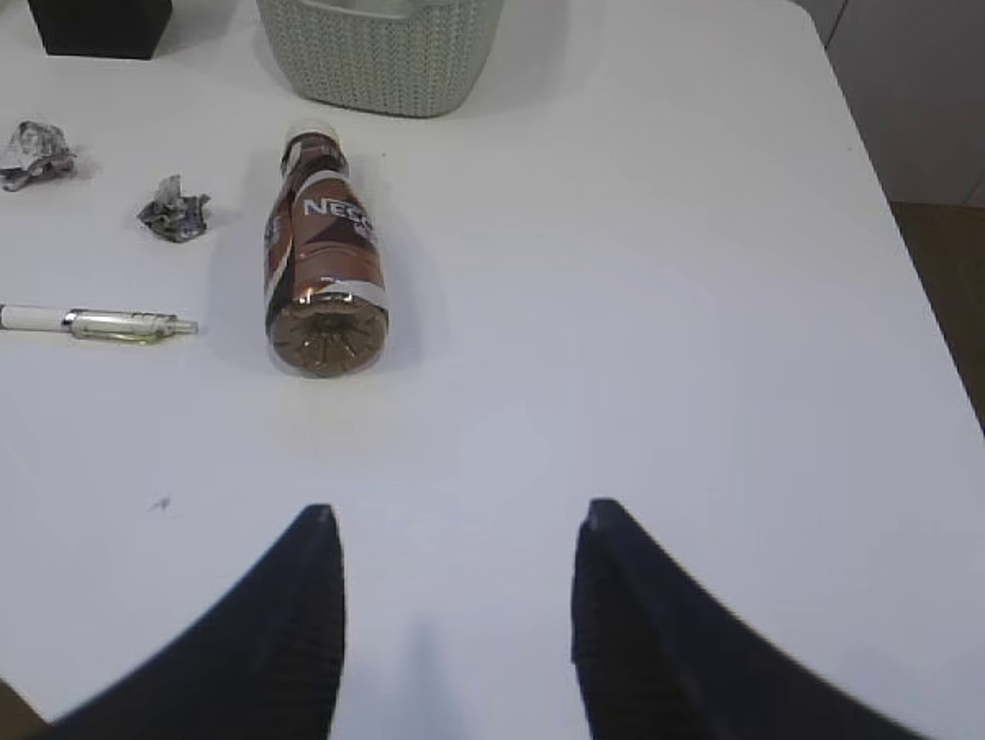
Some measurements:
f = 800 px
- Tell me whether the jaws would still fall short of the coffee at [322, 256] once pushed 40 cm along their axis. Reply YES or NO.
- NO
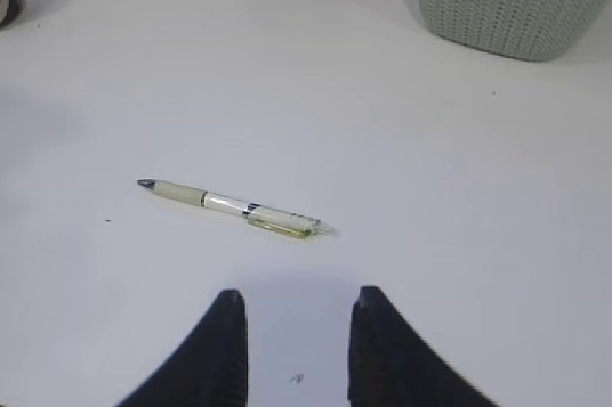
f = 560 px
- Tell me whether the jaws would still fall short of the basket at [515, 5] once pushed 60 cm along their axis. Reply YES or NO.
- NO
